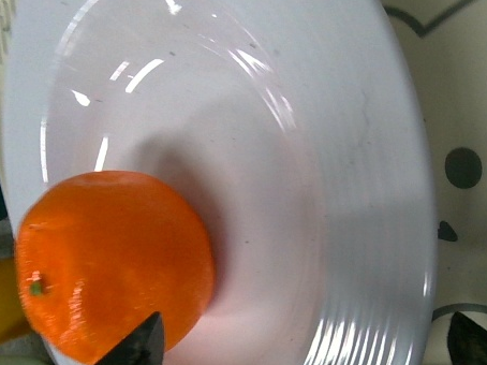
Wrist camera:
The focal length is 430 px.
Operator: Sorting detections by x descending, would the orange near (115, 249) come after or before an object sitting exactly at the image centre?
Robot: after
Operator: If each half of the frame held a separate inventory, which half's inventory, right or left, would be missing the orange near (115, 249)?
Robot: right
